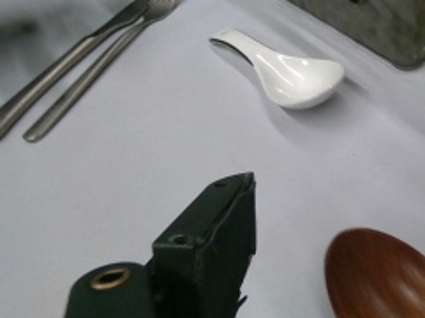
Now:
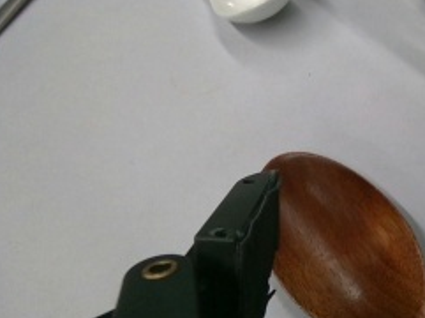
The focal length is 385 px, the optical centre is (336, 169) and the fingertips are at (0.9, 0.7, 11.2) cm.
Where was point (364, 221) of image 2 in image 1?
[416, 286]
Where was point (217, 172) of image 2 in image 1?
[280, 240]
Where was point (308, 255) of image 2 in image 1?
[370, 317]
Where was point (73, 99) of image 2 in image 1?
[140, 171]
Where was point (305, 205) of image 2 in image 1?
[367, 273]
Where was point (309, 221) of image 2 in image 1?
[369, 286]
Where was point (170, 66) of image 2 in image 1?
[228, 143]
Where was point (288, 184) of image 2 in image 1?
[350, 255]
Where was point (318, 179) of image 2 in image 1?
[377, 251]
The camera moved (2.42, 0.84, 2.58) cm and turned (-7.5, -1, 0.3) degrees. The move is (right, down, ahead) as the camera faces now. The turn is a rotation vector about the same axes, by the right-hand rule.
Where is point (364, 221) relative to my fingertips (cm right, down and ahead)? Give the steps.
In image 1: (416, 286)
Lens distortion: small
Corrected for the turn = (416, 286) rotated by (7.5, 1, -0.3) degrees = (421, 233)
Shift in x = 421 - 364 = 57 px
Pixels from centre = 421 - 336 = 85 px
Depth = (focal length * move right - pixels from centre * move ahead) / shift = (385 * 2.42 - 85 * 2.58) / 57 = (931.7 - 219.3) / 57 = 712.4 / 57 = 12.5 cm
Right of the camera = (x - centre x) * depth / focal length = (364 - 336) * 12.5 / 385 = 0.9 cm
Down from the camera = (y - centre y) * depth / focal length = (221 - 169) * 12.5 / 385 = 1.7 cm
Offset = (right, down, depth) - fingertips = (0.9, 1.7, 12.5) - (0.9, 0.7, 11.2) = (0.0, 1.0, 1.3) cm
Is that point where the fingertips would close? maybe
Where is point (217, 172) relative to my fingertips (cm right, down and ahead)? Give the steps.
In image 1: (280, 240)
Lens distortion: small
Corrected for the turn = (280, 240) rotated by (7.5, 1, -0.3) degrees = (288, 189)
Shift in x = 288 - 217 = 71 px
Pixels from centre = 288 - 336 = -48 px
Depth = (focal length * move right - pixels from centre * move ahead) / shift = (385 * 2.42 - (-48) * 2.58) / 71 = (931.7 - (-123.84)) / 71 = 1055.54 / 71 = 14.9 cm
Right of the camera = (x - centre x) * depth / focal length = (217 - 336) * 14.9 / 385 = -4.6 cm
Down from the camera = (y - centre y) * depth / focal length = (172 - 169) * 14.9 / 385 = 0.1 cm
Offset = (right, down, depth) - fingertips = (-4.6, 0.1, 14.9) - (0.9, 0.7, 11.2) = (-5.5, -0.6, 3.7) cm
Is that point where the fingertips would close? no
